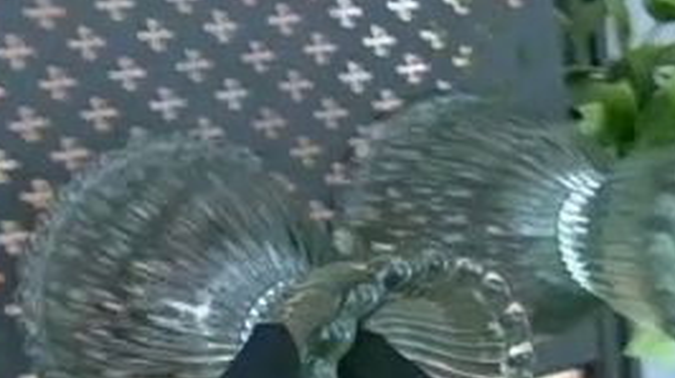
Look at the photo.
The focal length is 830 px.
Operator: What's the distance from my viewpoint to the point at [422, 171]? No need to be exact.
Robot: Roughly 19cm.
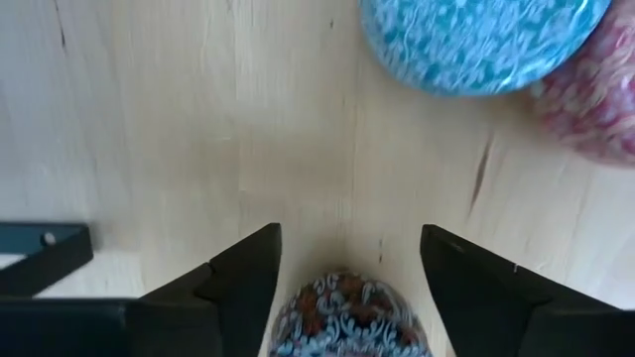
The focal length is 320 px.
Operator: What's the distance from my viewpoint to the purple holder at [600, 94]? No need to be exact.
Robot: Roughly 8cm.
